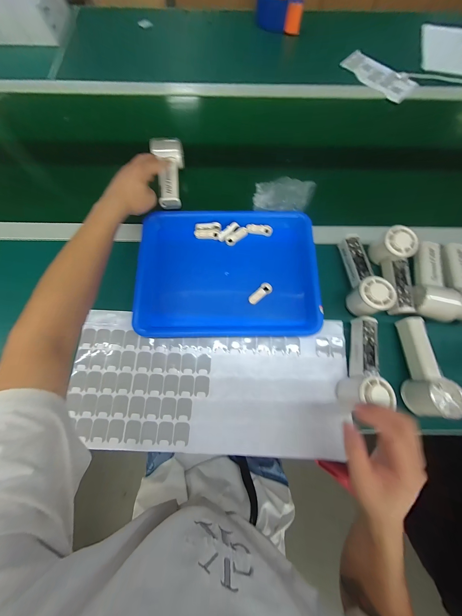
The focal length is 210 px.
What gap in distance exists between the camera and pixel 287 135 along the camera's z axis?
80.9 centimetres

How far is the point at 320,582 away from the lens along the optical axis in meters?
0.49

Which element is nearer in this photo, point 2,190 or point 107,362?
point 107,362

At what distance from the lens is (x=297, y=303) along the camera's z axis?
413mm

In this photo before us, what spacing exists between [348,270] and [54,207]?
0.85 metres

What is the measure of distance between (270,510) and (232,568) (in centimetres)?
22.5

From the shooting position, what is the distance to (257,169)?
972 millimetres

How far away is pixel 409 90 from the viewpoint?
55.7 centimetres

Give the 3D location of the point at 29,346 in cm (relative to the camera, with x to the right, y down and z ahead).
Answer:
(-21.8, 4.2, 23.2)

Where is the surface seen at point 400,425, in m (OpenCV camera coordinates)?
(0.189, 0.130, 0.238)

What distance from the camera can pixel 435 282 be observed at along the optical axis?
388mm

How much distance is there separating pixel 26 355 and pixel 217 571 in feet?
1.02

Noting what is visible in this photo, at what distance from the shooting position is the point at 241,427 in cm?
35.1

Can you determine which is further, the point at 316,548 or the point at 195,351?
the point at 316,548

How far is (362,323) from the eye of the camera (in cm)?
36.6

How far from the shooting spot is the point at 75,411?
1.153 ft

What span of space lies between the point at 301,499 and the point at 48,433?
0.65 meters

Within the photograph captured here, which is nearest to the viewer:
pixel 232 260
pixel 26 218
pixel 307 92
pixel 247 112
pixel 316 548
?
pixel 232 260

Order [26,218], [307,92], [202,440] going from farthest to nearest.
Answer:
[307,92] → [26,218] → [202,440]

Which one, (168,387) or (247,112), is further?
(247,112)

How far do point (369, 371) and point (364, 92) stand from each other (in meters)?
0.75

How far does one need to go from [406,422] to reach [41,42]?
3.881 ft

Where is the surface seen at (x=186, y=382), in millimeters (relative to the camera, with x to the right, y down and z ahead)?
(-76, 128, 368)
